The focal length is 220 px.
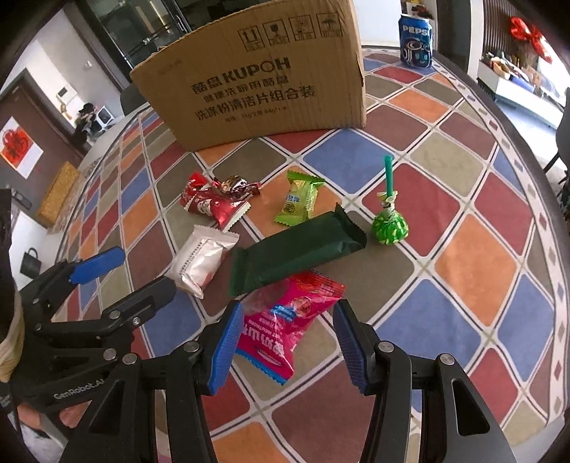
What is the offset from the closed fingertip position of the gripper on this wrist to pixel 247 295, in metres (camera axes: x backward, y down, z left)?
(-0.002, -0.006, 0.026)

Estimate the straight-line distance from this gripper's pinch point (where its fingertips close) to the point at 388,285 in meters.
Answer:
0.067

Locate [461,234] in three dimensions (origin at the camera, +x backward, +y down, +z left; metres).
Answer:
(-0.131, -0.008, -0.134)

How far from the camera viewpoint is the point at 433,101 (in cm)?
19.8

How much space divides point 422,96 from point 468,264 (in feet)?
0.782

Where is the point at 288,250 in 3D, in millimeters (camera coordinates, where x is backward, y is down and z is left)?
(-138, 3, 0)

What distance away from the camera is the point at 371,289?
0.448 ft

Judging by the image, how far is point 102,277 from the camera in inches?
8.69

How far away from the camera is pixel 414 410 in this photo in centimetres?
9.0

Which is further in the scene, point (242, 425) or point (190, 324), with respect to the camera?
point (190, 324)

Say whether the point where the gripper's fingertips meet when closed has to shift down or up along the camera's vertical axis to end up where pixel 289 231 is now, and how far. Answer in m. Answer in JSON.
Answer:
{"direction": "up", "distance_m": 0.046}

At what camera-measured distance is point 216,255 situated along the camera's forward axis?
6.33 inches

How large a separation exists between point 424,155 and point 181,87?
25.1 cm

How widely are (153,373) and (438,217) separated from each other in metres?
0.199

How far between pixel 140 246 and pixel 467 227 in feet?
1.077

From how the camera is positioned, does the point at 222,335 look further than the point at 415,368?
Yes

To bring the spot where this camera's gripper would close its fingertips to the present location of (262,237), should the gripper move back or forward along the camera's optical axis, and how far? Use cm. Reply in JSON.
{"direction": "forward", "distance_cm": 4.7}

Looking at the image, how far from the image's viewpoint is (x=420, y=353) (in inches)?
4.28

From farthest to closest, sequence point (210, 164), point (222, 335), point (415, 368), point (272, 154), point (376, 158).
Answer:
point (210, 164) > point (272, 154) > point (376, 158) > point (222, 335) > point (415, 368)

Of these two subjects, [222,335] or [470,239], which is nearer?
[222,335]

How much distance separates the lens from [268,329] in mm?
114

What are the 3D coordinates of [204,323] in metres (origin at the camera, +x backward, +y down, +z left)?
(-0.157, 0.062, 0.066)

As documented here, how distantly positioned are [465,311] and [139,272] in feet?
0.983

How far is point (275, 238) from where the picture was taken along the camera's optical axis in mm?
155

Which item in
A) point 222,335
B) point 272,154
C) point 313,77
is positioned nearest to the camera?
point 222,335

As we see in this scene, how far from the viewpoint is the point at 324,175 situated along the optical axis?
0.609 ft

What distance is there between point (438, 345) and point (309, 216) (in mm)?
133
